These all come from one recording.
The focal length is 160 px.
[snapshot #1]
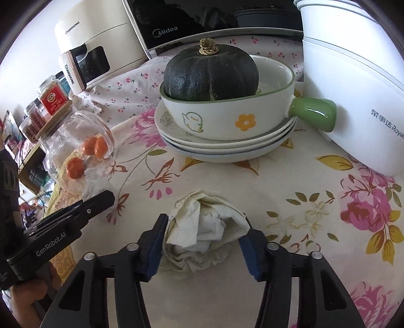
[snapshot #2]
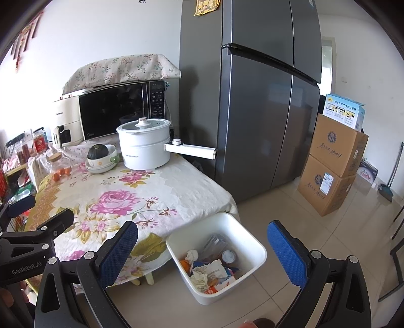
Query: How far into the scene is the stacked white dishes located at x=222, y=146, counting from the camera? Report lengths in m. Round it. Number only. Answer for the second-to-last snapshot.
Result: 0.13
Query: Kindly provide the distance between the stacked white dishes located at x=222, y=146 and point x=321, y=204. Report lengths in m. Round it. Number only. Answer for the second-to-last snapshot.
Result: 0.11
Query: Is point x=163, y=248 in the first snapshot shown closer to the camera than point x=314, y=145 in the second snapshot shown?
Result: yes
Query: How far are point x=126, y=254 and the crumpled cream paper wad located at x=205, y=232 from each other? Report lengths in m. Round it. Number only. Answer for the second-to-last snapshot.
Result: 0.05
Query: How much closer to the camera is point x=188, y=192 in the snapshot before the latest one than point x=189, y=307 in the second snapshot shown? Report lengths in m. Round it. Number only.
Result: 0.26
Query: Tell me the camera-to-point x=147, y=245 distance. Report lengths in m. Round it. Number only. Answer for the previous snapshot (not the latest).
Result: 0.08
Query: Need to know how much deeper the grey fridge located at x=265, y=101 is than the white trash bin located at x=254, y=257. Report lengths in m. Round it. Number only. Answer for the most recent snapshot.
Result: 0.20
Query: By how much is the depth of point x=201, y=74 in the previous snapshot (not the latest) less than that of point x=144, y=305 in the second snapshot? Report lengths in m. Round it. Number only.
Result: 0.30
